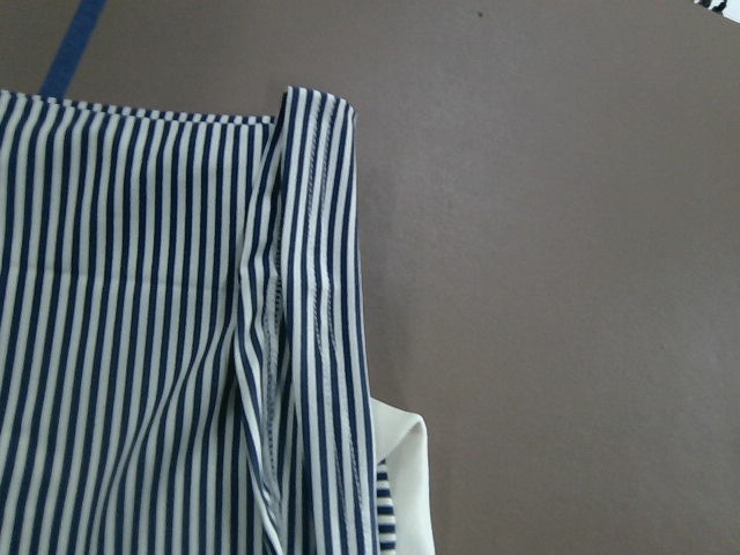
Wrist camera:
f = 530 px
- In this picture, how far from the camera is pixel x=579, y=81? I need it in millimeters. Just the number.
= 316
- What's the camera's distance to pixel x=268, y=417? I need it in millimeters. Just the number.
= 215
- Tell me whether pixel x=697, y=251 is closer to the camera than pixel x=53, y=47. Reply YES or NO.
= NO.
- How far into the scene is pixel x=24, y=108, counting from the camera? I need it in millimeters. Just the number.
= 225
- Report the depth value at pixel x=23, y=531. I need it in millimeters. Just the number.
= 191
